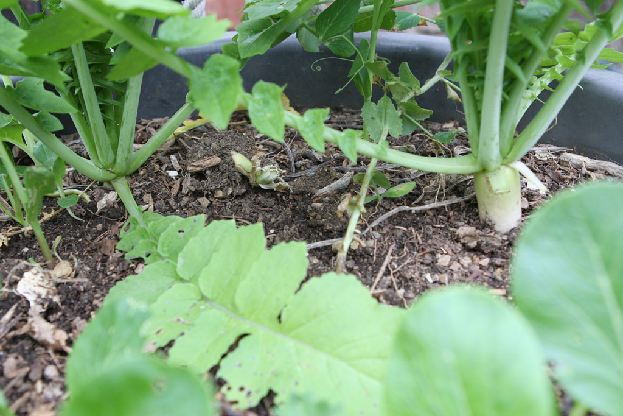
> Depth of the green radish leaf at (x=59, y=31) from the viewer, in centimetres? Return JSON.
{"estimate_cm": 31}
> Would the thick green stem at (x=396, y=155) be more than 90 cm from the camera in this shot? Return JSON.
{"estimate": false}
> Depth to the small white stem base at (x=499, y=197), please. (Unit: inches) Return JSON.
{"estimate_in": 16}
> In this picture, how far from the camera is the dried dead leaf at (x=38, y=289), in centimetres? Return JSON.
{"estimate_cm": 38}
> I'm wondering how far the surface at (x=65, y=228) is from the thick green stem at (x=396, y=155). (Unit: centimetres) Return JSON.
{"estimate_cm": 27}
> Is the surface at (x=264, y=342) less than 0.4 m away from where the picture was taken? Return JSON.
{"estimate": true}
